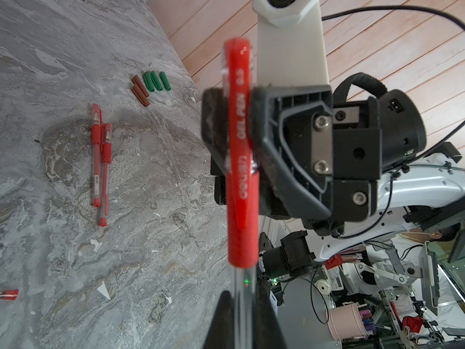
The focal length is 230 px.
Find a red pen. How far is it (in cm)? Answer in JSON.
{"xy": [106, 147], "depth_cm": 32.0}
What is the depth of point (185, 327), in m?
0.319
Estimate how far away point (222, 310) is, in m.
0.080
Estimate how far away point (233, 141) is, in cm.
6.5
